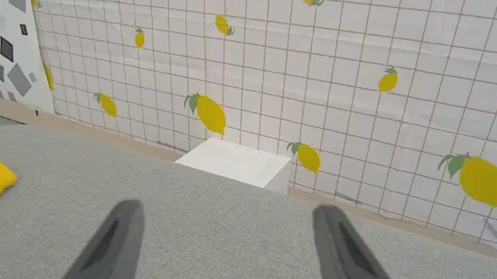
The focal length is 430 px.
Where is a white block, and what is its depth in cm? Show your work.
Location: (217, 157)
Edges: (191, 150), (289, 176)
Apparent size = sqrt((289 - 191)^2 + (176 - 150)^2) = 101 px
Real size: about 23.6 cm
Distance from the camera = focal length * real size / apparent size = 430 * 23.6 / 101 = 100.5 cm
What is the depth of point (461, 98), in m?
0.761
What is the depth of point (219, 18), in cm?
92.9
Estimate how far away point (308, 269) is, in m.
0.349
